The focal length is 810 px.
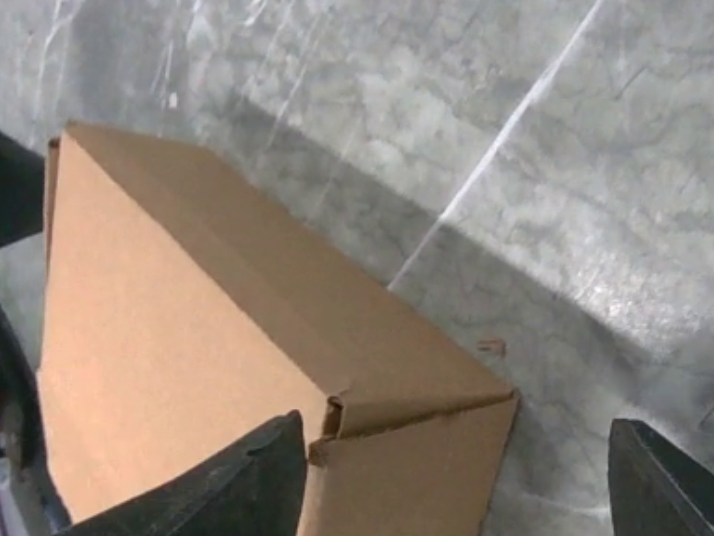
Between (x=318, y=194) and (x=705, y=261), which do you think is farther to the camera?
(x=318, y=194)

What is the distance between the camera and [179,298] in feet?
0.694

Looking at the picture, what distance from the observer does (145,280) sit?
228mm

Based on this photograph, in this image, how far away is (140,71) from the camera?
0.364 metres

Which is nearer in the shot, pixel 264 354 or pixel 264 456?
pixel 264 456

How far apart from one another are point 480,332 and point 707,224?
0.220ft

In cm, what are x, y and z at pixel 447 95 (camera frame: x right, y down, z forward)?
(2.2, -4.1, 19.8)

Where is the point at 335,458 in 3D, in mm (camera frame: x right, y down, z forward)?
(-4, 37, 156)

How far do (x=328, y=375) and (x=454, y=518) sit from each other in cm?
5.2

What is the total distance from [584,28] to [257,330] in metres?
0.092

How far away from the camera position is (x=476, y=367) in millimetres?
188

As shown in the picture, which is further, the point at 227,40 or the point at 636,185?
the point at 227,40

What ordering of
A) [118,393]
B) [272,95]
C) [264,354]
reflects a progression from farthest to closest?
[272,95], [118,393], [264,354]

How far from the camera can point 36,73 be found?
494 mm

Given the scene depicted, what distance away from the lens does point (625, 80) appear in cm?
15.3

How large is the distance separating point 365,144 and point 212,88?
0.098 meters

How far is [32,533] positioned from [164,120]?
375mm

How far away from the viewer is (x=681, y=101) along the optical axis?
14.3cm

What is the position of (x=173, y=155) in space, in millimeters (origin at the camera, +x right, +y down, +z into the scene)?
(-59, -37, 285)

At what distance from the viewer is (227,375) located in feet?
0.624

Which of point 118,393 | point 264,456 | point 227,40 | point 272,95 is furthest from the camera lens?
point 227,40

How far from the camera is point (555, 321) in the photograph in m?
0.172

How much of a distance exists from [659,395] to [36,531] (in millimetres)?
536
